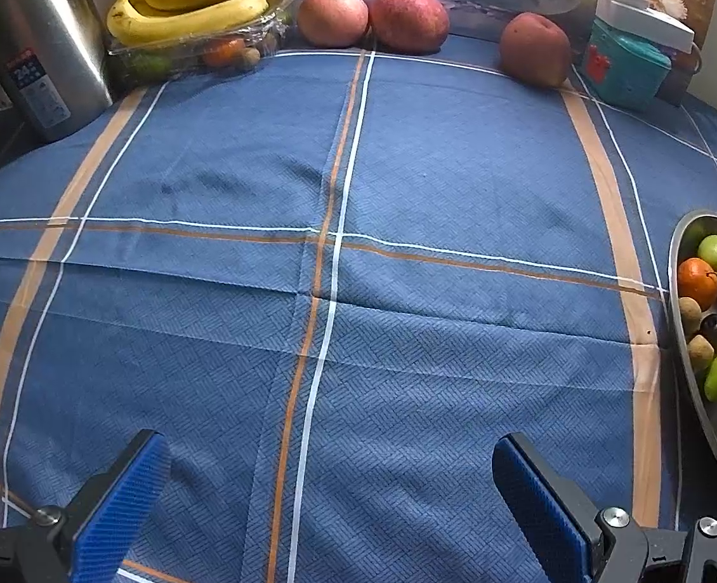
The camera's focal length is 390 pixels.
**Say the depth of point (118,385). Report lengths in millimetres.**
187

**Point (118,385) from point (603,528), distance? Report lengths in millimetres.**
230

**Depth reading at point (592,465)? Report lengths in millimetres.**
172

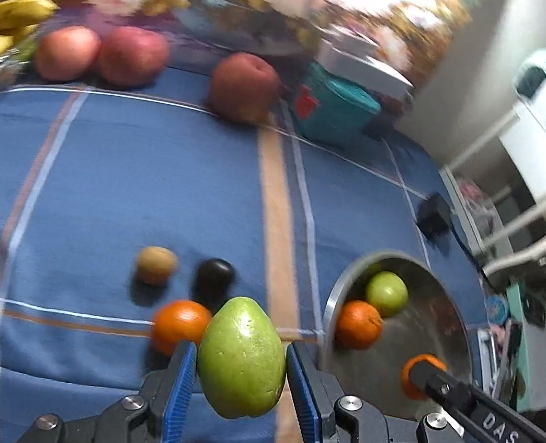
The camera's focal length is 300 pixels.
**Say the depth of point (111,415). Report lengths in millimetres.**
56

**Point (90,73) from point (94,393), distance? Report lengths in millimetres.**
321

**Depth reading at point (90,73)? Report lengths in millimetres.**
258

